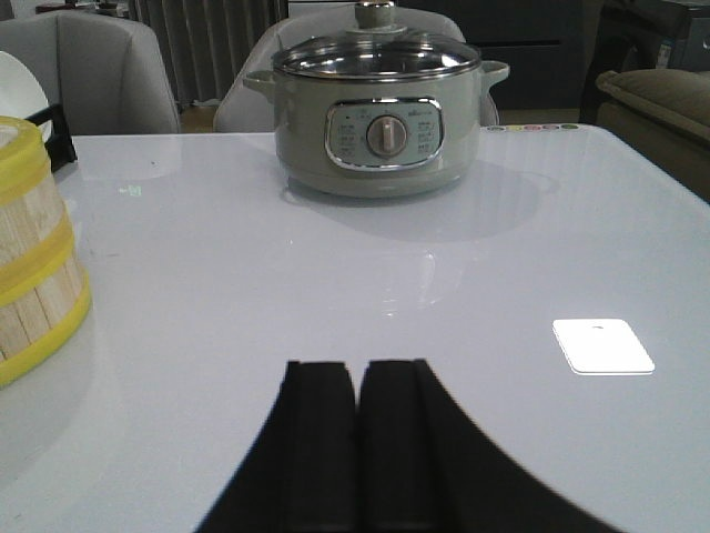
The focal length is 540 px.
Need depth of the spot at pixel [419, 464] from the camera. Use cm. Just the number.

8.6

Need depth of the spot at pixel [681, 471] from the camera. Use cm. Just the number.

29.2

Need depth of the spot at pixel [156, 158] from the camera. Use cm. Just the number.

76.5

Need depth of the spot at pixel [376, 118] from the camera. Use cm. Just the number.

53.5

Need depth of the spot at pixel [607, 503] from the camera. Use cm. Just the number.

27.6

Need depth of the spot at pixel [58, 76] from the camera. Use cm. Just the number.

98.9

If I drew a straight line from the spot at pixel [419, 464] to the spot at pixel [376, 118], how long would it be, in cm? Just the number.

47.8

